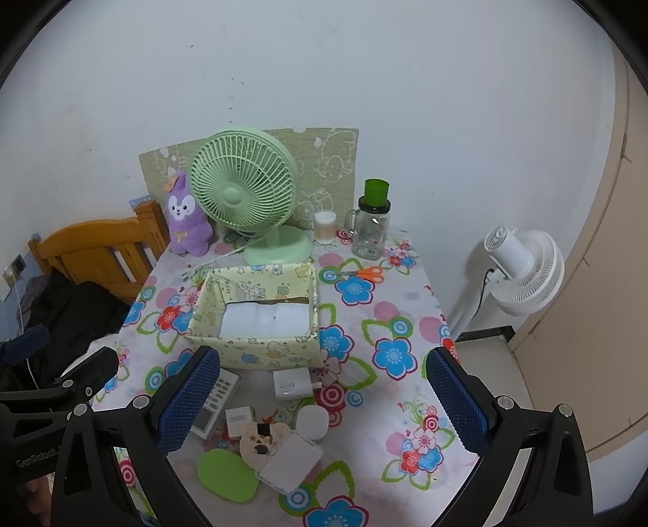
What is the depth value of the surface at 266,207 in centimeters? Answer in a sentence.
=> The surface at 266,207 has a depth from the camera of 41.4 centimetres.
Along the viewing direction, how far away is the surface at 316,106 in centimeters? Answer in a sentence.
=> The estimated depth of the surface at 316,106 from the camera is 46.9 centimetres.
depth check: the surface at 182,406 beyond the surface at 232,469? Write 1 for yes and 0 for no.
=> 0
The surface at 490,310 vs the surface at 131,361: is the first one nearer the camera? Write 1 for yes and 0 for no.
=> 0
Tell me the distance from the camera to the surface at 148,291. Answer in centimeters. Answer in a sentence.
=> The z-distance from the camera to the surface at 148,291 is 51.2 centimetres.
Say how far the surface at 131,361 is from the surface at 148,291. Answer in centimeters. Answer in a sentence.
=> The surface at 131,361 and the surface at 148,291 are 19.9 centimetres apart.
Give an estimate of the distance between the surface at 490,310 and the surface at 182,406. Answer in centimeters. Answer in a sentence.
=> The surface at 490,310 and the surface at 182,406 sit about 135.9 centimetres from each other.
